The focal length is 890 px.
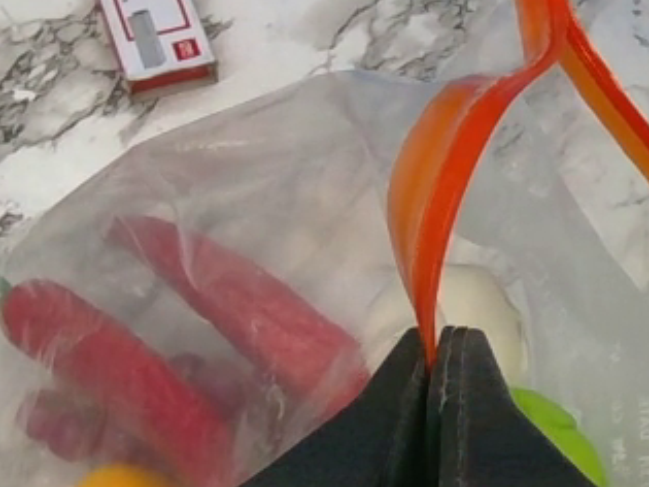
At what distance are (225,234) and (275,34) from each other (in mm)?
108

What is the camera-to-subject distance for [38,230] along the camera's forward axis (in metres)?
0.372

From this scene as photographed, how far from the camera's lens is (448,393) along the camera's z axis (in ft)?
0.366

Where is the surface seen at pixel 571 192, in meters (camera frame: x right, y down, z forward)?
(0.111, -0.023, 0.391)

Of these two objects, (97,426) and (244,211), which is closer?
(97,426)

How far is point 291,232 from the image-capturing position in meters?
0.363

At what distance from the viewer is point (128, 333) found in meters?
0.326

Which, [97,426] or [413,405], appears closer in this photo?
[413,405]

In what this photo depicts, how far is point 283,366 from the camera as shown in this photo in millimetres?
303

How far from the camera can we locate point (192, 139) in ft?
1.269

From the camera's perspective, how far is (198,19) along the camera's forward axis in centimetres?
39.6

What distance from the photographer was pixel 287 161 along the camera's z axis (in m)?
0.382

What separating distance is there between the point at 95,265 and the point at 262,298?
0.222ft

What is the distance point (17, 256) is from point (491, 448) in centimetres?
30.5

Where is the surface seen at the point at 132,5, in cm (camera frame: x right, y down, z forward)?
(-7.9, -10.1, 39.5)

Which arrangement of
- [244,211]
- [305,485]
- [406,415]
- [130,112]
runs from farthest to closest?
1. [130,112]
2. [244,211]
3. [406,415]
4. [305,485]

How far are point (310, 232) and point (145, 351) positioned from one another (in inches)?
3.20

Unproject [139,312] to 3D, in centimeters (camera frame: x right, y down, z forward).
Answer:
(-6.4, 2.4, 33.3)

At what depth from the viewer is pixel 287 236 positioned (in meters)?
0.361

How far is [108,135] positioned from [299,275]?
108 mm

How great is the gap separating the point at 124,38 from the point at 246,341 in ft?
0.494

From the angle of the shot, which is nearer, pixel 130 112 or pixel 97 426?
pixel 97 426

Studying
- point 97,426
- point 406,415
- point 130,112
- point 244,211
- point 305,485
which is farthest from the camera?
point 130,112
